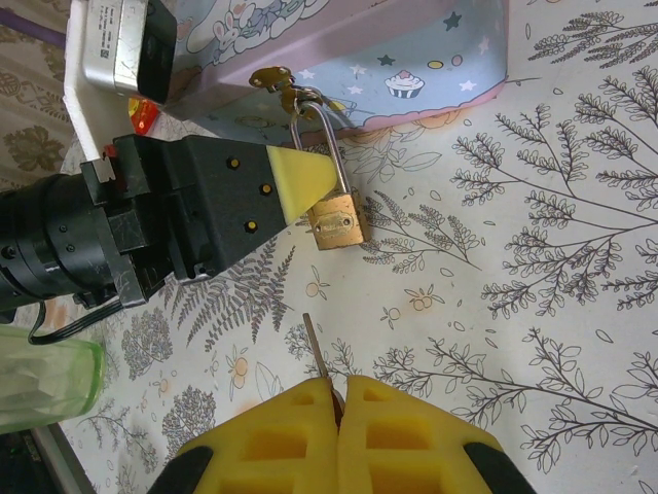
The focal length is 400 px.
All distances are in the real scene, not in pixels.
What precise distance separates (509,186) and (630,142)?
1.70 inches

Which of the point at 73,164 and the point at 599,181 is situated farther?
the point at 73,164

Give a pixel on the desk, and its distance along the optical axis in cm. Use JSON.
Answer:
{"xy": [535, 257], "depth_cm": 15.4}

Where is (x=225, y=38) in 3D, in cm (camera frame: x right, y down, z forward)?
(-5.1, -10.1, 19.3)

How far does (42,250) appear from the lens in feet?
0.563

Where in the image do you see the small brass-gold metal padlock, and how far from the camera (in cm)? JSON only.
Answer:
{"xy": [337, 221], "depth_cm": 20.2}

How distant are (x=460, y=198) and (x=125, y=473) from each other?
29.2 centimetres

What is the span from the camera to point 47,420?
0.310 m

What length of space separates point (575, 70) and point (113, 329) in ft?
1.213

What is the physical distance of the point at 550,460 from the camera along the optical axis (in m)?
0.135

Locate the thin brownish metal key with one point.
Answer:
(317, 352)

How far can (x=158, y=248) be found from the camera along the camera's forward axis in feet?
0.577

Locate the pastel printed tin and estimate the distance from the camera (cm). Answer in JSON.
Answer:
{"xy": [411, 61], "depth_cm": 16.0}

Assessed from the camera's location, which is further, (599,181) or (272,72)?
(272,72)

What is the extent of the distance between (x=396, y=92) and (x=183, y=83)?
11.1cm

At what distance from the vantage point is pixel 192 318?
0.278 m

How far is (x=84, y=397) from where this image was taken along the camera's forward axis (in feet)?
1.060

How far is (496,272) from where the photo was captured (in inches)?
6.36

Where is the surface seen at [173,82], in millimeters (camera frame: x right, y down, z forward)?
(-86, -89, 215)

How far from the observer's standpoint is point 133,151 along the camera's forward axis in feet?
0.507

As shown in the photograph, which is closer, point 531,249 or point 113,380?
point 531,249

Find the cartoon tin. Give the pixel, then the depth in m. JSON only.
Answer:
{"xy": [432, 61], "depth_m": 0.159}
